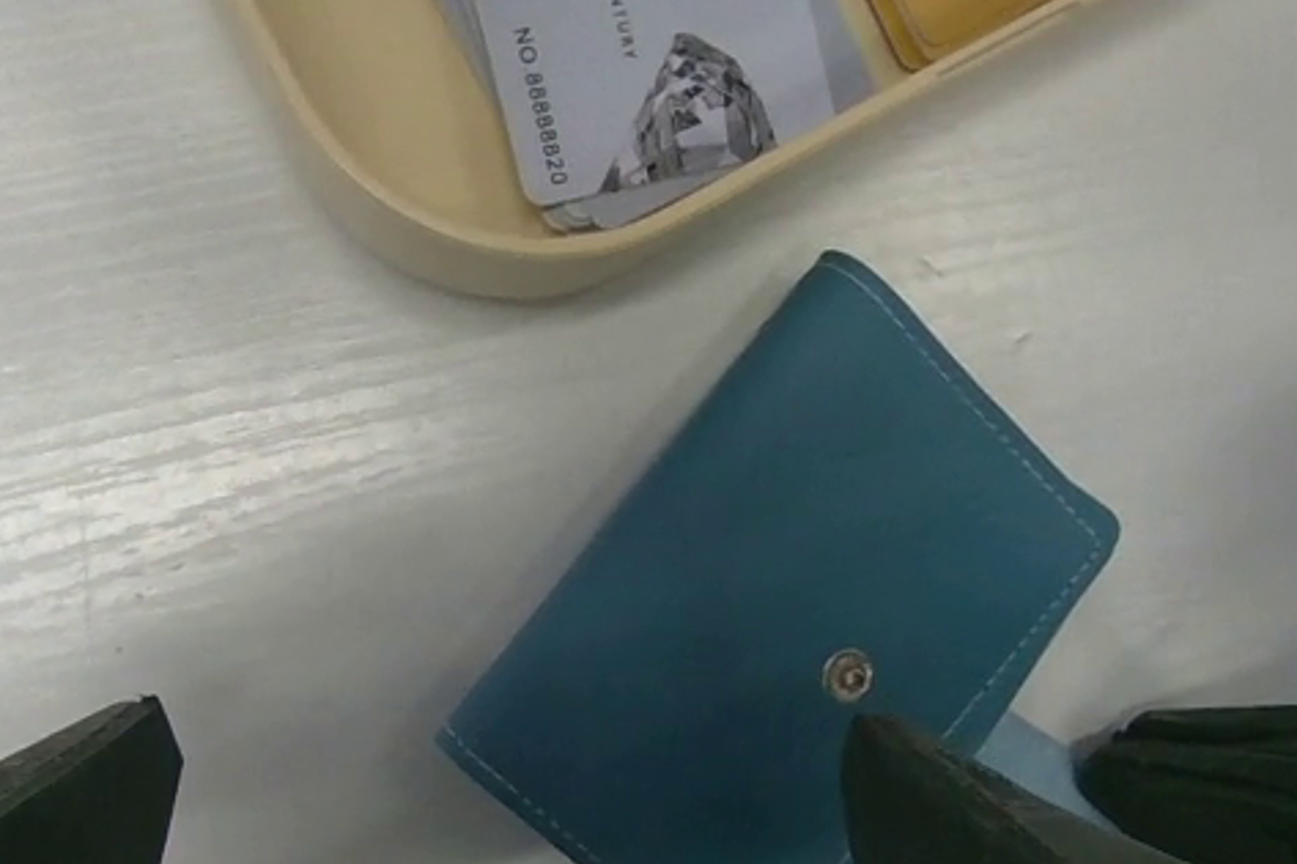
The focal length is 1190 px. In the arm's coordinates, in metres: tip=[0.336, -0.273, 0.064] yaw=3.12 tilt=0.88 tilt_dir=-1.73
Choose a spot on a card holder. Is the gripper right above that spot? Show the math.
Card holder: at (834, 569)
Going straight down, the gripper lands at: (478, 692)
Gap right in the image ≈ 0.060 m
Gap up in the image ≈ 0.020 m
Image right, in the arm's axes = (cos(yaw), sin(yaw)) = (cos(3.12), sin(3.12)) = (-1.000, 0.022)
Image up, in the arm's axes = (-sin(yaw), cos(yaw)) = (-0.022, -1.000)
Move = gap right × image right + gap up × image up = 0.060 × (-1.000, 0.022) + 0.020 × (-0.022, -1.000) = (-0.060, -0.019) m
New position = tip + move = (0.336, -0.273) + (-0.060, -0.019) = (0.276, -0.292) m
Length of the move = √((-0.060)² + (-0.019)²) = 0.063 m
Lined up (within 0.02 m)? 0.063 ≥ 0.02, so no
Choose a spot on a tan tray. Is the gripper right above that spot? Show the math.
Tan tray: at (398, 135)
Going straight down, the gripper lands at: (478, 692)
Gap right in the image ≈ -0.012 m
Gap up in the image ≈ 0.093 m
Image right, in the arm's axes = (cos(yaw), sin(yaw)) = (cos(3.12), sin(3.12)) = (-1.000, 0.022)
Image up, in the arm's axes = (-sin(yaw), cos(yaw)) = (-0.022, -1.000)
Move = gap right × image right + gap up × image up = -0.012 × (-1.000, 0.022) + 0.093 × (-0.022, -1.000) = (0.010, -0.093) m
New position = tip + move = (0.336, -0.273) + (0.010, -0.093) = (0.346, -0.366) m
Length of the move = √(0.010² + (-0.093)²) = 0.094 m
Lined up (within 0.02 m)? 0.094 ≥ 0.02, so no
